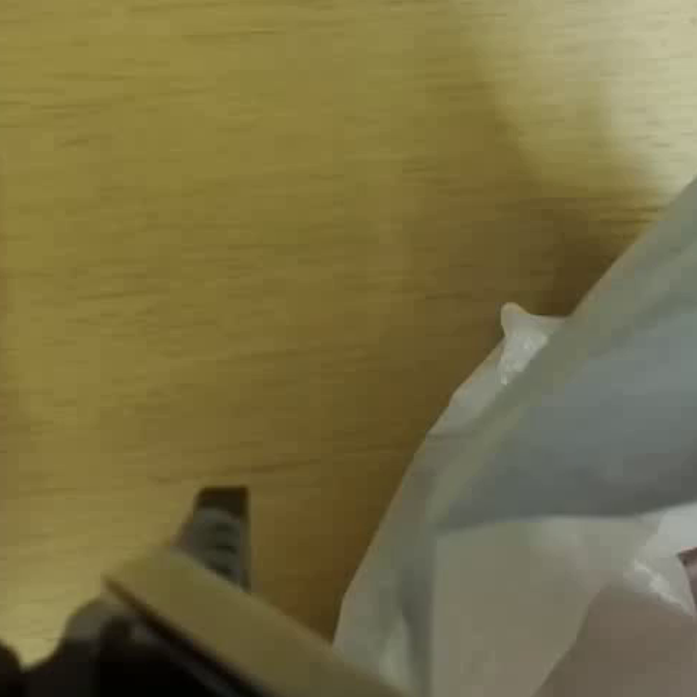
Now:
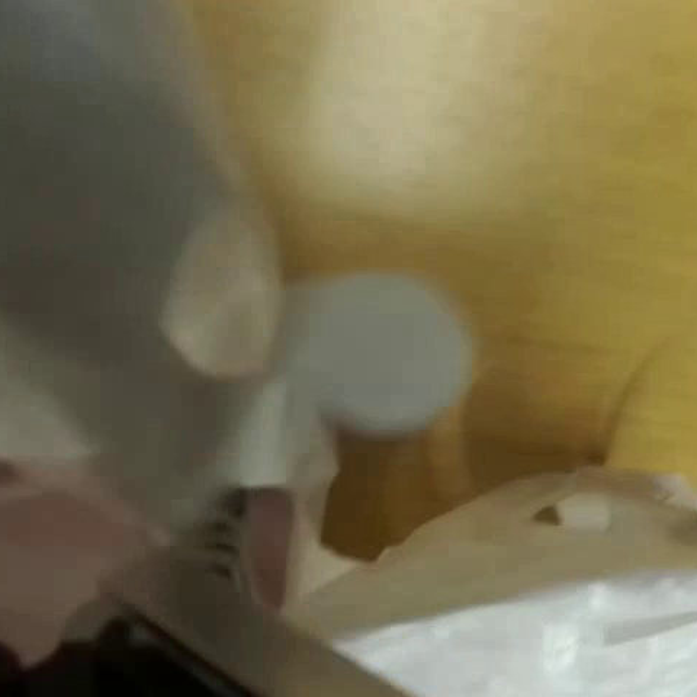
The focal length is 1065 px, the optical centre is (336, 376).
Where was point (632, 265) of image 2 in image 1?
out of view
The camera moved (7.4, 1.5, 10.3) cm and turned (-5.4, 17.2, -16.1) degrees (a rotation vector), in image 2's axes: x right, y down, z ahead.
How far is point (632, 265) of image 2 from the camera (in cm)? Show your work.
In image 1: out of view, so can't triangulate
Depth by eye ~ 28.5 cm
